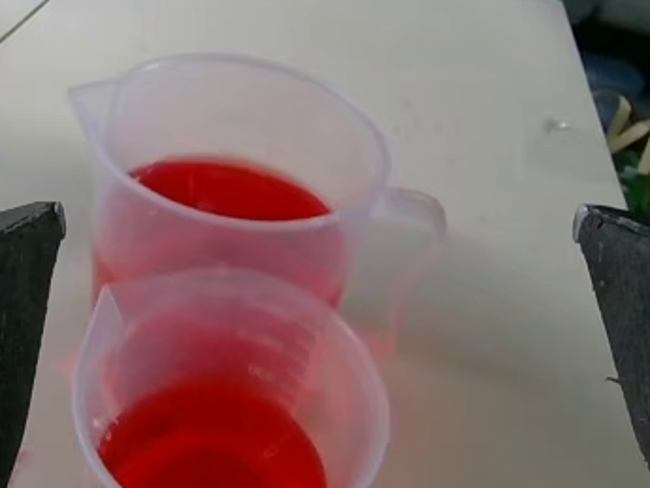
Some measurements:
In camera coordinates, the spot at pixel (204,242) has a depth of 20.5 cm.
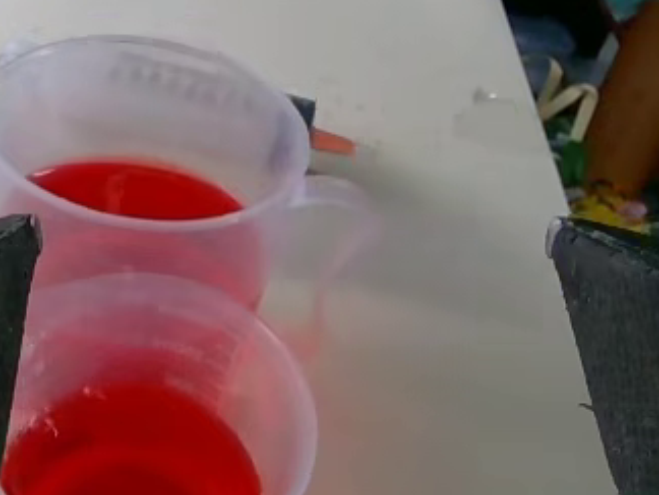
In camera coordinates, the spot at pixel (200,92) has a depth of 26.2 cm.
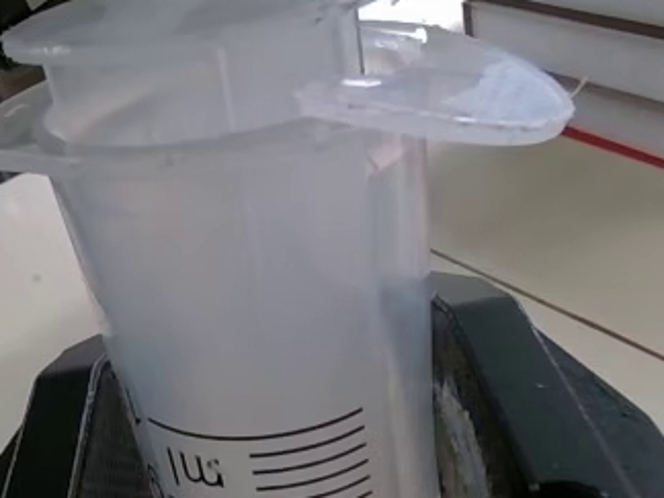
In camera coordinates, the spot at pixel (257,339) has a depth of 7.5 cm.
